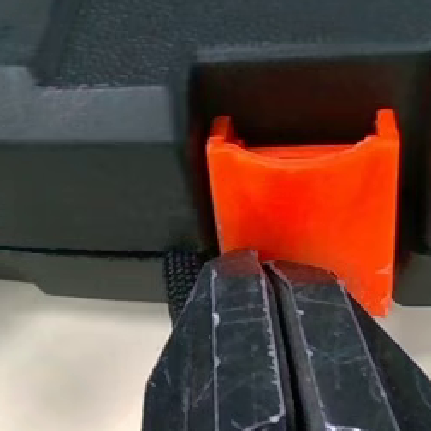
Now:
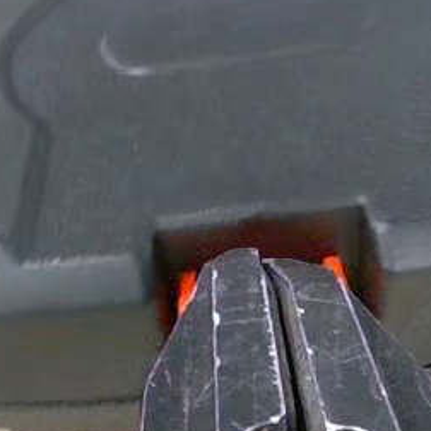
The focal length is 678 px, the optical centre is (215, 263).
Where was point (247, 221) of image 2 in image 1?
[299, 60]
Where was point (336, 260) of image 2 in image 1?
[389, 116]
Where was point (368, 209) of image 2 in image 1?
out of view
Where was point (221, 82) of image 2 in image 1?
out of view
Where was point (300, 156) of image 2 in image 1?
out of view
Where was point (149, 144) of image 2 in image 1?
out of view
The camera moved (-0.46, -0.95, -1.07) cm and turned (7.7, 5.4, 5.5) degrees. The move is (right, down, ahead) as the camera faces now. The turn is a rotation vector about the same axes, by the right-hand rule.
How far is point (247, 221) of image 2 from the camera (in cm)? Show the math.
Same point in image 1: (299, 60)
Lens distortion: small
With the camera's turn undone = (299, 60) rotated by (-7.7, -5.4, -5.5) degrees = (218, 153)
Parallax in y = 153 - 221 = -68 px
Pixels from centre = 153 - 263 = -110 px
Depth = (focal length * move down - pixels from centre * move ahead) / parallax = (678 * (-0.95) - (-110) * (-1.07)) / (-68) = (-644.1 - 117.7) / (-68) = -761.8 / (-68) = 11.2 cm
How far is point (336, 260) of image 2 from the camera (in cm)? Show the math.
Same point in image 1: (389, 116)
Lens distortion: small
With the camera's turn undone = (389, 116) rotated by (-7.7, -5.4, -5.5) degrees = (310, 199)
Parallax in y = 199 - 260 = -61 px
Pixels from centre = 199 - 263 = -64 px
Depth = (focal length * move down - pixels from centre * move ahead) / parallax = (678 * (-0.95) - (-64) * (-1.07)) / (-61) = (-644.1 - 68.48) / (-61) = -712.58 / (-61) = 11.7 cm
